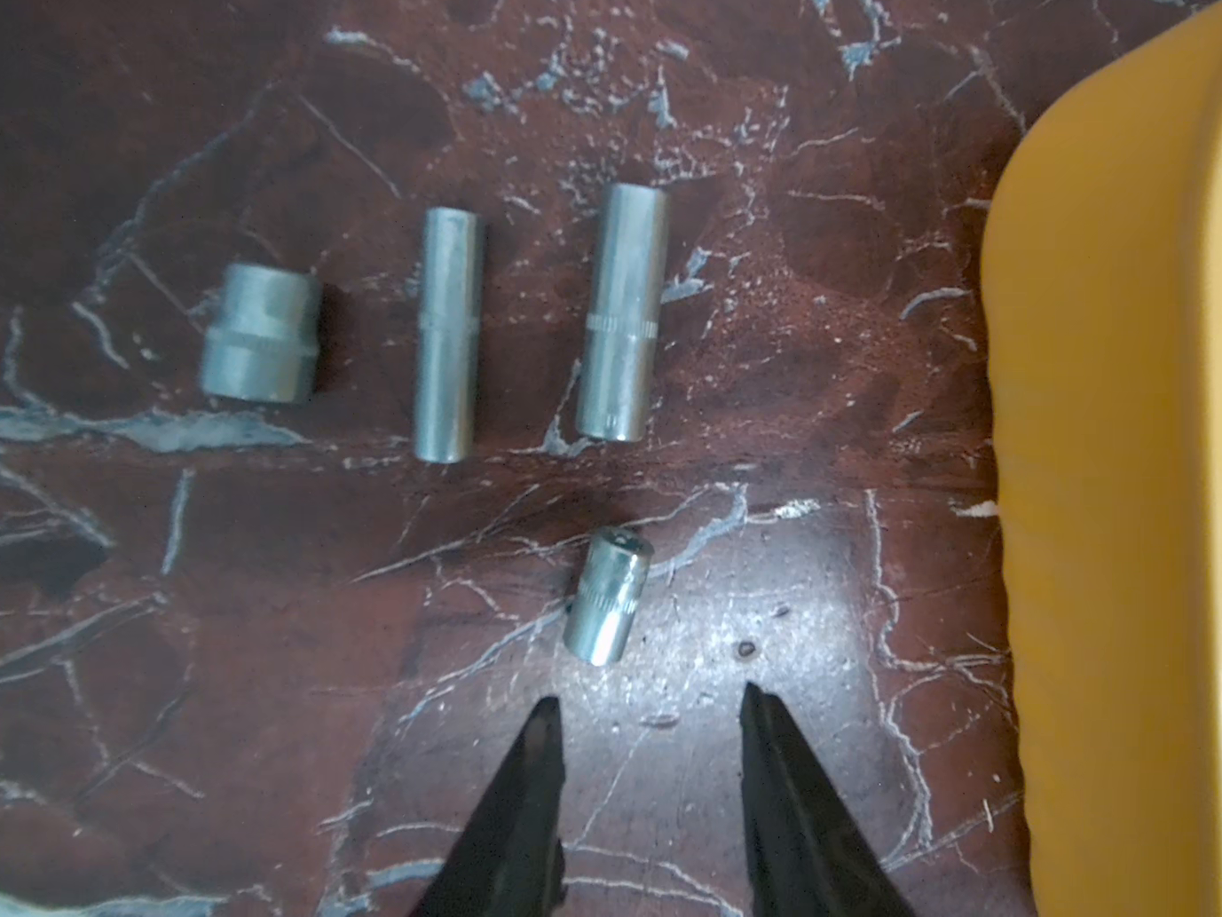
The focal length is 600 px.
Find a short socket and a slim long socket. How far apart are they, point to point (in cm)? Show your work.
Short socket: pixel (264, 349), depth ≈ 10.8 cm
Slim long socket: pixel (453, 241), depth ≈ 11.6 cm
Difference in the image plane ≈ 3.8 cm
Depth difference = 11.6 - 10.8 = 0.8 cm
Straight-line distance = √(difference in the image plane² + depth difference²) = √(3.8² + 0.8²) = 3.9 cm
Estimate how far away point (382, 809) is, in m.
0.137
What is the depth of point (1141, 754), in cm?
10.4
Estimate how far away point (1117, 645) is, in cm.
10.6
